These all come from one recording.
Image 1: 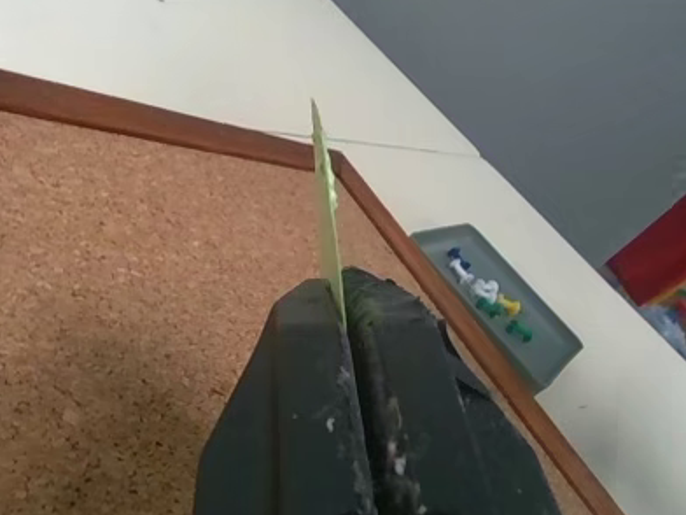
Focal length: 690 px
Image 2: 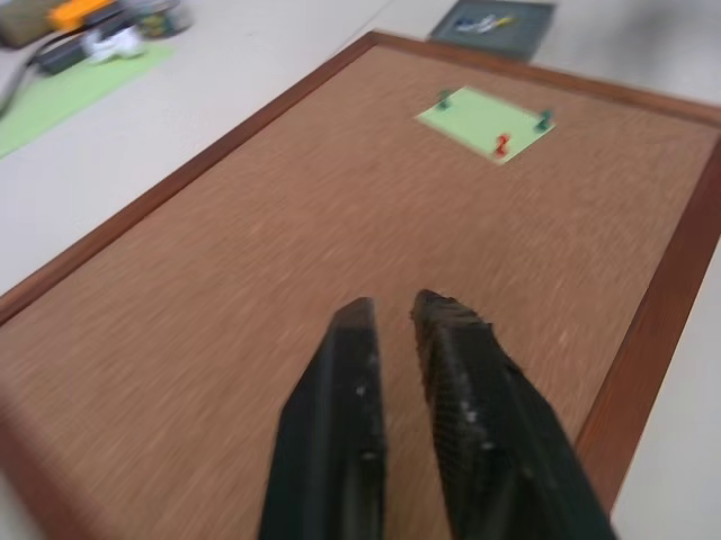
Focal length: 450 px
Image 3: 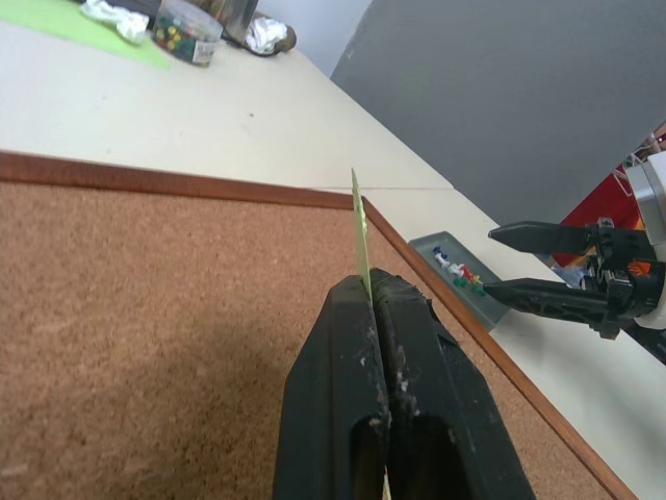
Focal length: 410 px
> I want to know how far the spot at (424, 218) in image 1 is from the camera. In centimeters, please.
40.1 cm
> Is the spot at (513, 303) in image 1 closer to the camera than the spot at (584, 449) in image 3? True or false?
false
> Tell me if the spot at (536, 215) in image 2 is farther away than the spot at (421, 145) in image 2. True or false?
false
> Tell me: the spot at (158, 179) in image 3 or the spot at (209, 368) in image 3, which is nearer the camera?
the spot at (209, 368) in image 3
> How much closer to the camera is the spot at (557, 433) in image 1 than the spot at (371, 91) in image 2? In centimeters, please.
6.4 cm
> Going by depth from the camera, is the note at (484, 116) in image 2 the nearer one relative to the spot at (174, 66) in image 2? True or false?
true
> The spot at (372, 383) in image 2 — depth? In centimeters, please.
6.5 cm
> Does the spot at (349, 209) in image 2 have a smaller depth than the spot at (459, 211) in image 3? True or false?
true
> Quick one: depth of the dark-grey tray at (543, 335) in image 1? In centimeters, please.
37.6 cm
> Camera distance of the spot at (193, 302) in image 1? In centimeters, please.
18.1 cm
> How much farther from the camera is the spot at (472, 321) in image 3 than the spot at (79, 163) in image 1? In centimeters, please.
8.1 cm
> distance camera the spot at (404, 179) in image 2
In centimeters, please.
27.3 cm
